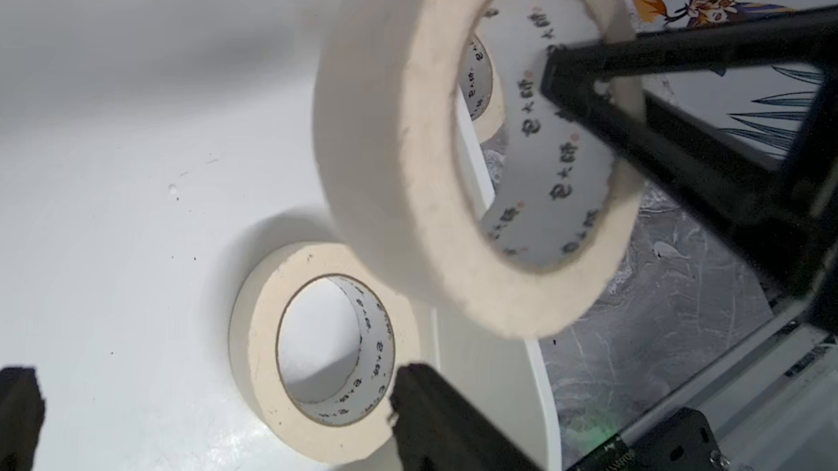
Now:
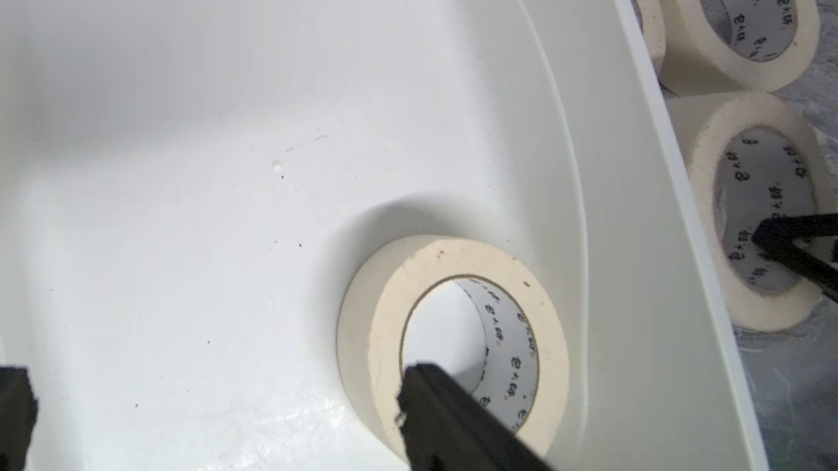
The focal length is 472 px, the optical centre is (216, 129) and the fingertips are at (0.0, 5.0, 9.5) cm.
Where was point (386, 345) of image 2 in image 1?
[263, 340]
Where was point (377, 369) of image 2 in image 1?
[256, 362]
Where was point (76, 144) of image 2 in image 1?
out of view
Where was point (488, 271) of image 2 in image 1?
[350, 269]
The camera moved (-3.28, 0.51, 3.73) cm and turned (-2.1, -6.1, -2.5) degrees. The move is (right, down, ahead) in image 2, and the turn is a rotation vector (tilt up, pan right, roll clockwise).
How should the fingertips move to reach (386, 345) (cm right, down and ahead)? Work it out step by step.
Match in image 1: (263, 340)
Lens distortion: small
Corrected for the turn = (263, 340) rotated by (2.1, 6.1, 2.5) degrees = (304, 326)
Disparity in x = 304 − 386 = -82 px
Pixels from centre = 304 − 216 = 88 px
Depth = (focal length × move right − pixels from centre × move ahead) ÷ disparity = (472 × (-3.28) − 88 × 3.73) ÷ (-82) = (-1548.16 − 328.24) ÷ (-82) = -1876.4 ÷ (-82) = 22.9 cm
Right of the camera ≈ 8.3 cm
Down from the camera ≈ 9.8 cm
Offset = (right, down, depth) − fingertips = (8.3, 9.8, 22.9) − (0.0, 5.0, 9.5) = (8.3, 4.8, 13.4) cm
Would closing now pinch that exact spot? no
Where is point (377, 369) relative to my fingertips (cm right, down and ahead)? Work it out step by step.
Match in image 1: (256, 362)
Lens distortion: small
Corrected for the turn = (256, 362) rotated by (2.1, 6.1, 2.5) degrees = (296, 346)
Disparity in x = 296 − 377 = -81 px
Pixels from centre = 296 − 216 = 80 px
Depth = (focal length × move right − pixels from centre × move ahead) ÷ disparity = (472 × (-3.28) − 80 × 3.73) ÷ (-81) = (-1548.16 − 298.4) ÷ (-81) = -1846.56 ÷ (-81) = 22.8 cm
Right of the camera ≈ 7.8 cm
Down from the camera ≈ 10.9 cm
Offset = (right, down, depth) − fingertips = (7.8, 10.9, 22.8) − (0.0, 5.0, 9.5) = (7.8, 5.9, 13.3) cm
Would closing now pinch that exact spot? no
